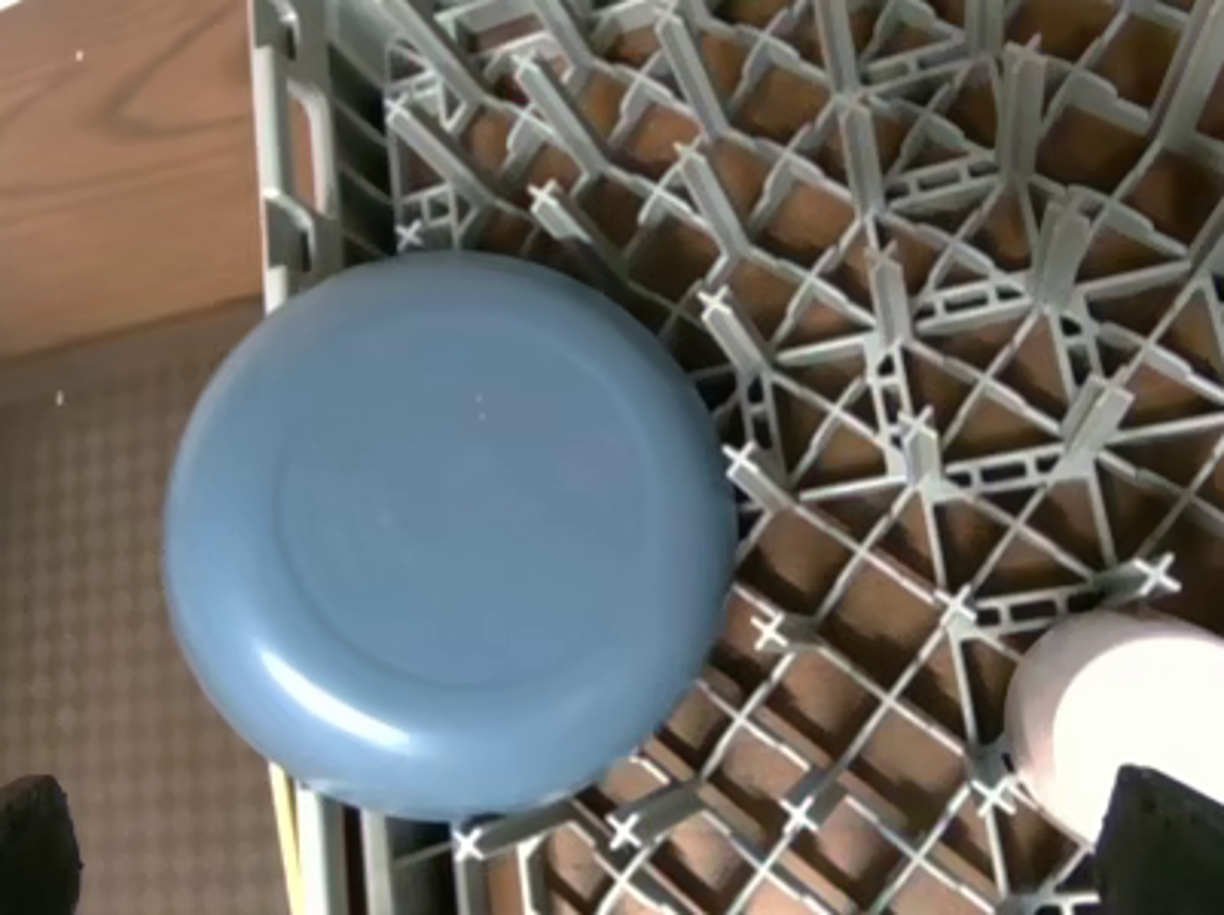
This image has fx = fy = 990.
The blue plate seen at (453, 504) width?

Around 0.179 meters.

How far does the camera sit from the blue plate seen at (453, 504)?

Around 0.306 meters.

